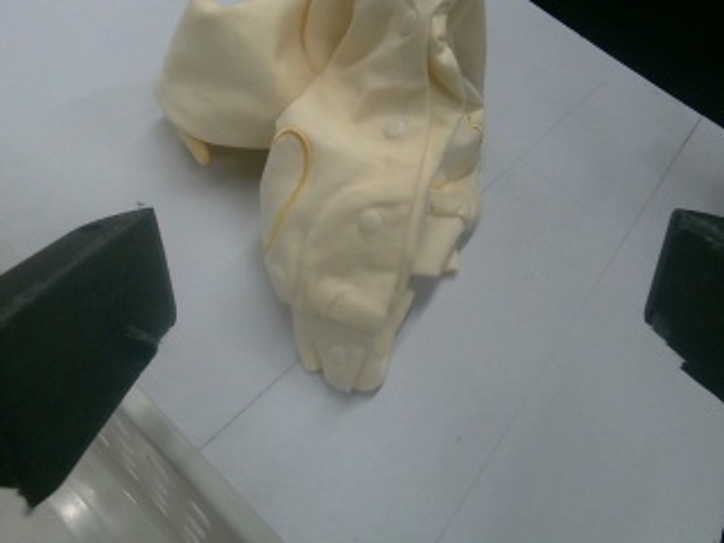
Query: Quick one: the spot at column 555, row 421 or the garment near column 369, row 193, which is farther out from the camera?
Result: The spot at column 555, row 421.
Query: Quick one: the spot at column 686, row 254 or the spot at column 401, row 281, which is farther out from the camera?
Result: The spot at column 401, row 281.
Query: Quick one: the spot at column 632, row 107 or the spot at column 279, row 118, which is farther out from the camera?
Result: The spot at column 632, row 107.
